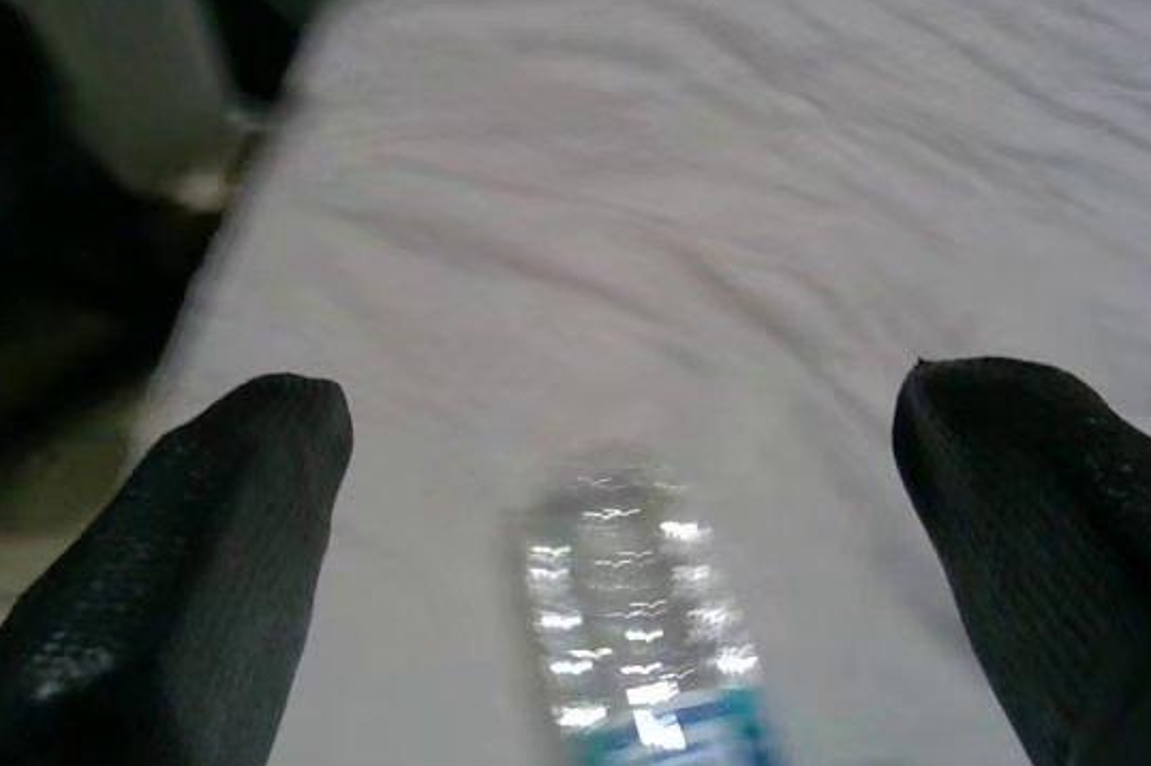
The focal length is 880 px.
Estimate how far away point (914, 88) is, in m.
0.412
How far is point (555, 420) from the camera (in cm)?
31.1
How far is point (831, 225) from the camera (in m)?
0.360
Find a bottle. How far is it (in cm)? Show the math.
Pixel: (657, 677)
Edges: (544, 699), (748, 641)
Span in pixels = sqrt((748 - 544)^2 + (699 - 641)^2) = 212 px
Actual span ≈ 6.2 cm
Depth = focal length * actual span / span in pixels = 880 * 6.2 / 212 = 25.7 cm
